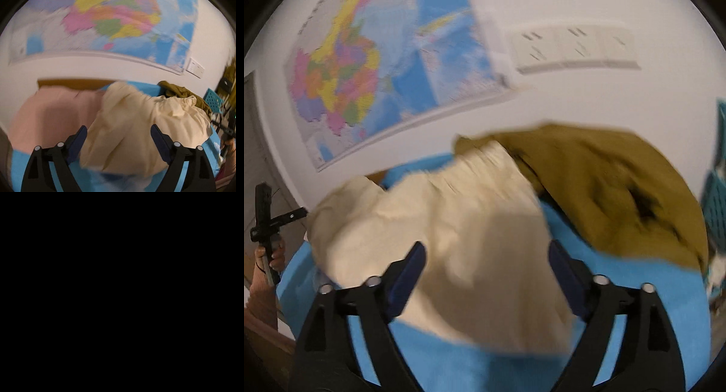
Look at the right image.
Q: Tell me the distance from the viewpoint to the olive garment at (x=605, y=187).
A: 0.148 meters
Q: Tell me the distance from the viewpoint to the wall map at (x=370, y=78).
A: 0.318 meters
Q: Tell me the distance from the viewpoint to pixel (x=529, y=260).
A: 0.155 meters
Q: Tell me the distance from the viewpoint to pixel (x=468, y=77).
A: 0.295 meters
